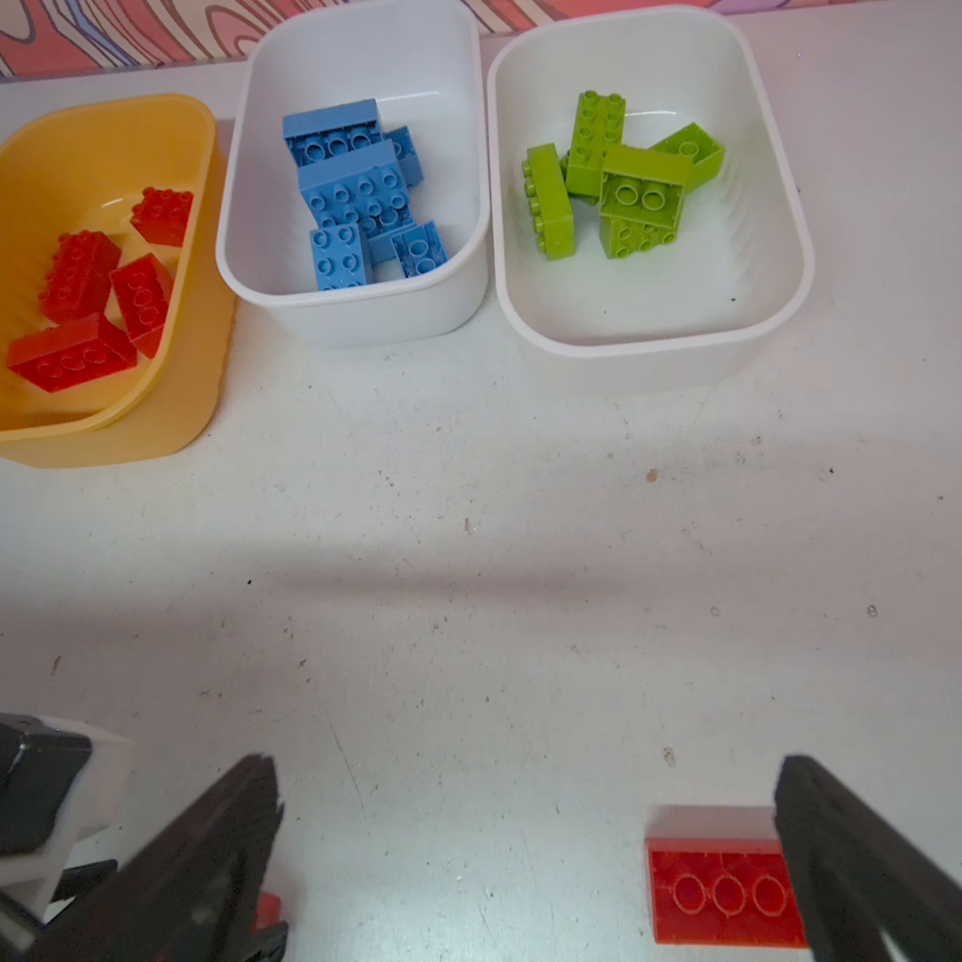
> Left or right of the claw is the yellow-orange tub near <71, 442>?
left
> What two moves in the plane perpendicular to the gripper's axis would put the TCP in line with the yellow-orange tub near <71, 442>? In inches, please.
9.6 left and 1.2 down
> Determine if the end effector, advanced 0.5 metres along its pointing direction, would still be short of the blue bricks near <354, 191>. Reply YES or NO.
NO.
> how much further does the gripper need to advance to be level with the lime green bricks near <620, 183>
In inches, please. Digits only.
11.4
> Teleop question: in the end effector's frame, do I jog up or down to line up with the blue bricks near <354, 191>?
up
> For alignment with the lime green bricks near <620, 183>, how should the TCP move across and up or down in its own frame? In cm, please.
6.3 right and 9.0 up
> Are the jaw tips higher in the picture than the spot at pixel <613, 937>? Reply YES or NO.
YES.
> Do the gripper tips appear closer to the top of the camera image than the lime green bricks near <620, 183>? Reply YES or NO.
NO.
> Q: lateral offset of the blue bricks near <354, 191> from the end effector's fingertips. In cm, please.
10.2 left
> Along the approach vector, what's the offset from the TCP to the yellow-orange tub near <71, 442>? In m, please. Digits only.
0.214
